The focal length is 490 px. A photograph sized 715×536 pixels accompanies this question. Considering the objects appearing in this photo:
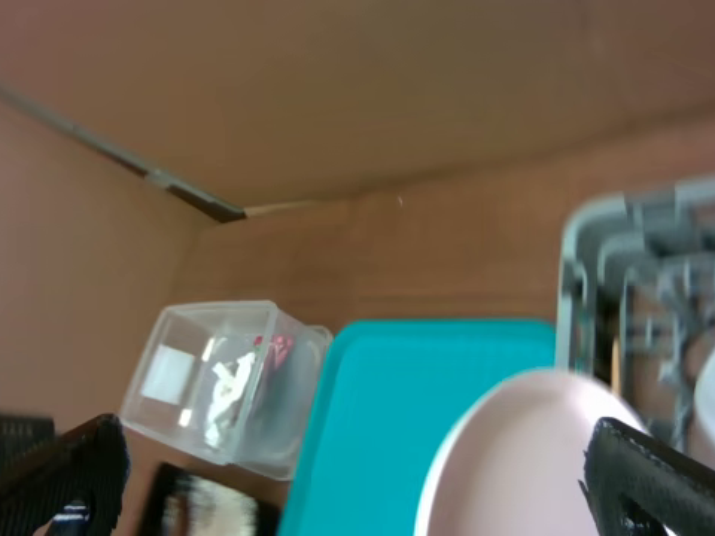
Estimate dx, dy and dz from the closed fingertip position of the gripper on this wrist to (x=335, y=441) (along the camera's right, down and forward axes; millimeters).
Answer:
(-23, 160, 446)

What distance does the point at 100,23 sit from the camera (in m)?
0.532

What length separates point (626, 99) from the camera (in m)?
0.418

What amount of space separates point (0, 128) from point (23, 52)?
27.2 cm

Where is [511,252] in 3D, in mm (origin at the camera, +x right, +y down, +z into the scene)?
(157, -16, 492)

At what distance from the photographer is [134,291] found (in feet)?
3.348

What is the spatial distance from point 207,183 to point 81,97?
0.252 meters

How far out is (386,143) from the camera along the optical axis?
58.6cm

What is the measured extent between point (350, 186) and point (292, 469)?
0.399 m

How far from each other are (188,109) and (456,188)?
0.380 m

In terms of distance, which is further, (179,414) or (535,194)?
(179,414)

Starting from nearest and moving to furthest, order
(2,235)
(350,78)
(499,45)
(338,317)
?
(499,45), (350,78), (338,317), (2,235)

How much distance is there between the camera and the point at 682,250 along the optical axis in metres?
0.348

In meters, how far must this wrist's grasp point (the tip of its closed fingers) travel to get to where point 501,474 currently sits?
0.178

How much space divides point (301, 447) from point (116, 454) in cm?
48.9

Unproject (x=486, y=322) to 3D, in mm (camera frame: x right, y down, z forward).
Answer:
(121, 51, 455)

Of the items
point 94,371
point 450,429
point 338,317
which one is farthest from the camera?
point 94,371

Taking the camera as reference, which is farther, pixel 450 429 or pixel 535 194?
pixel 535 194

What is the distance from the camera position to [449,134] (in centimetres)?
53.4

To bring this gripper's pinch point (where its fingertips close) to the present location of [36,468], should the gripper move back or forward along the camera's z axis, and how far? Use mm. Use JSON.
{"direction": "back", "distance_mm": 25}

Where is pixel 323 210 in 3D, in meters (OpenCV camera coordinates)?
(-0.053, -0.091, 0.766)

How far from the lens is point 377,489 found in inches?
18.82

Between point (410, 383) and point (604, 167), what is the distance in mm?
285

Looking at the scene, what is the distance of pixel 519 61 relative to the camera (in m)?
0.410

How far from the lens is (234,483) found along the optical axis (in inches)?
25.03

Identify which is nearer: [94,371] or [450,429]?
[450,429]

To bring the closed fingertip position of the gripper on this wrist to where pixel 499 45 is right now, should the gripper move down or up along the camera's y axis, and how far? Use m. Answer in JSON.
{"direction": "up", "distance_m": 0.219}
